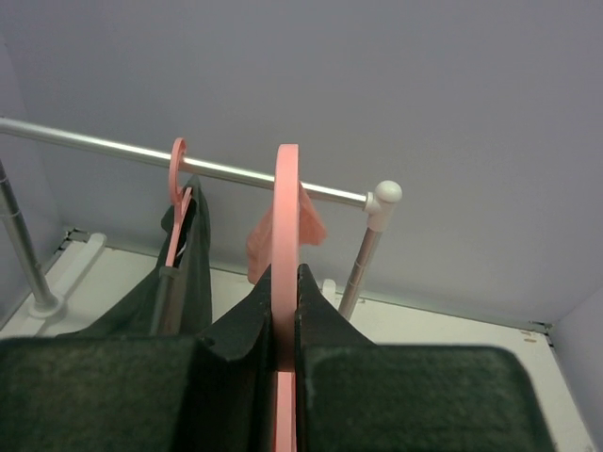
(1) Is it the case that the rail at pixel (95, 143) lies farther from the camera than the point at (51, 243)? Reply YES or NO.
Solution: NO
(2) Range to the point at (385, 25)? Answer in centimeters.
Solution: Close to 50.3 cm.
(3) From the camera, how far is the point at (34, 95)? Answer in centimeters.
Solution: That's 61.3 cm.
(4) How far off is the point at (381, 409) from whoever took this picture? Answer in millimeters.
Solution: That's 32 mm.
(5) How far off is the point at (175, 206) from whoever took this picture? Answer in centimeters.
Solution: The camera is 45.3 cm from the point at (175, 206).
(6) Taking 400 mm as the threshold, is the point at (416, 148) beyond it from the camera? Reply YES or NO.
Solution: YES
